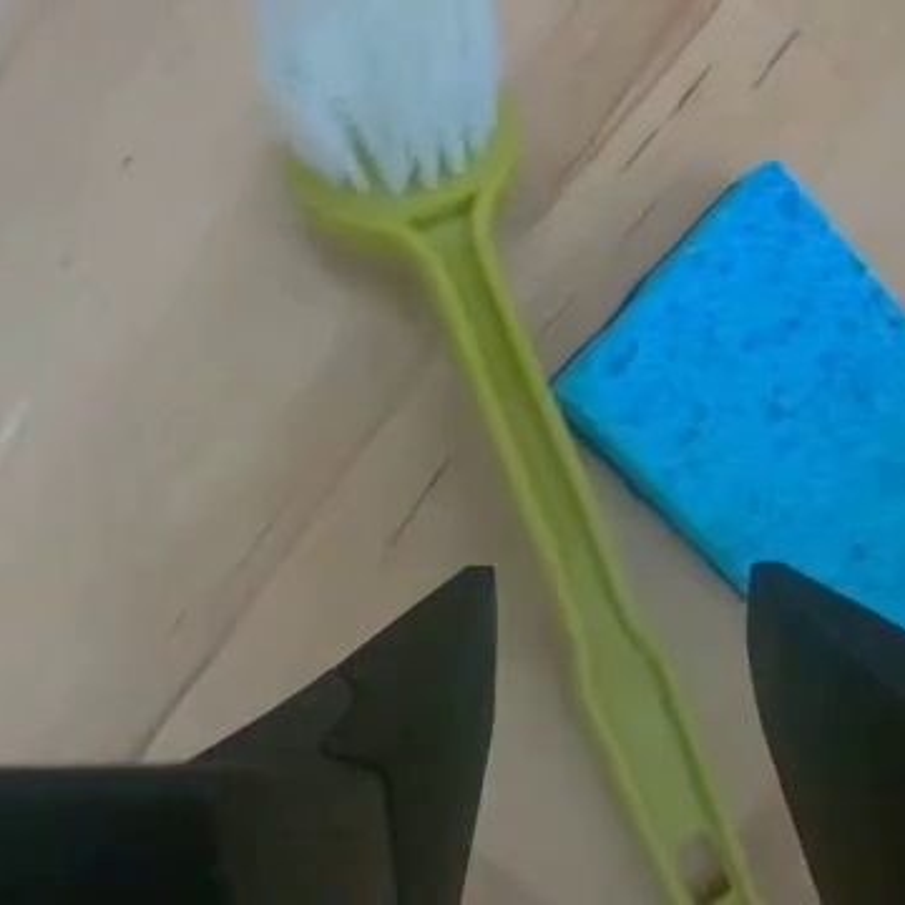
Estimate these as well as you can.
Q1. Is the blue sponge at pixel (762, 390) off the gripper's direction of travel by a distance of at most 2.1 centimetres? (yes/no)
A1. no

Q2. Which way along the left-right axis of the frame is the hand from the brush at pixel (383, 66)?
A2. right

Q3. To get to the blue sponge at pixel (762, 390), does the brush at pixel (383, 66) need to travel up or down in the frame?
A3. down

